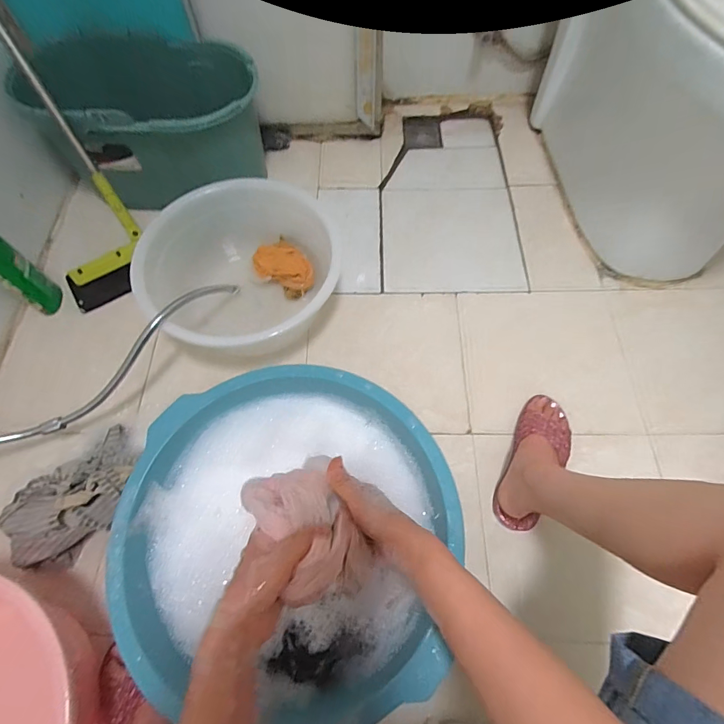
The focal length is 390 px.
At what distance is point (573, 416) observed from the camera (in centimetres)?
69.5

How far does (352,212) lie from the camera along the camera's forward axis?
34.79 inches

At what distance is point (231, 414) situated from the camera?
518 mm

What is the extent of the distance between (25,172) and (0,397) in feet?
1.399

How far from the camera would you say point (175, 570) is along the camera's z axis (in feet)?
1.512

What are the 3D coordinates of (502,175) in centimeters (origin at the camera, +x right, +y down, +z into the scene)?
(32.8, -43.6, 92.5)

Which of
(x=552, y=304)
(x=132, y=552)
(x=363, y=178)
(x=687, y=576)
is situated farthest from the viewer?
(x=363, y=178)

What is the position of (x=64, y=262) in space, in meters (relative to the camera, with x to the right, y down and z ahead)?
(-0.626, -0.209, 0.816)

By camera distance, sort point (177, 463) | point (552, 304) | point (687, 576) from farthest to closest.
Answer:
point (552, 304)
point (177, 463)
point (687, 576)

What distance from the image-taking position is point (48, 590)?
585mm

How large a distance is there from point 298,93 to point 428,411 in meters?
0.758

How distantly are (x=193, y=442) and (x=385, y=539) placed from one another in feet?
0.943

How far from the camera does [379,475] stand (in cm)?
51.7

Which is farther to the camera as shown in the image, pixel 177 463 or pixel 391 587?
pixel 177 463

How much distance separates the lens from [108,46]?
770mm

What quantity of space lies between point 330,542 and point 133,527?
0.263 metres

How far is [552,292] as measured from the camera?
788 mm

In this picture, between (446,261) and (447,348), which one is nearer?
(447,348)

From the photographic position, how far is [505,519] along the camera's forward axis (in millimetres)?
612

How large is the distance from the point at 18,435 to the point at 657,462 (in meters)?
1.016

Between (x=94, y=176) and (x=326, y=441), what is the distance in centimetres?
65.0

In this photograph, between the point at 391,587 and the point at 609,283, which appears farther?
the point at 609,283

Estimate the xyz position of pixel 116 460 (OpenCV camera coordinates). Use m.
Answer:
(-0.402, 0.162, 0.633)
